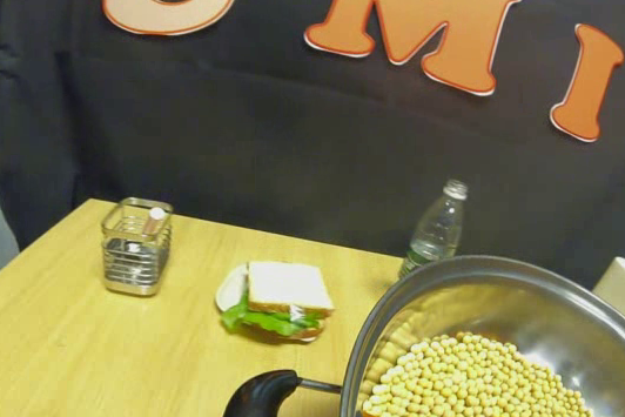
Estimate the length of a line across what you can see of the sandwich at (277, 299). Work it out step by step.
Real size ≈ 15.0 cm
Edges: (219, 292), (332, 306)
Size in the image = √((332 − 219)² + (306 − 292)²) = 114 px
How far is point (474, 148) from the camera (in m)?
0.63
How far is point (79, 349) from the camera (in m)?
0.34
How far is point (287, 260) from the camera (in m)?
0.62
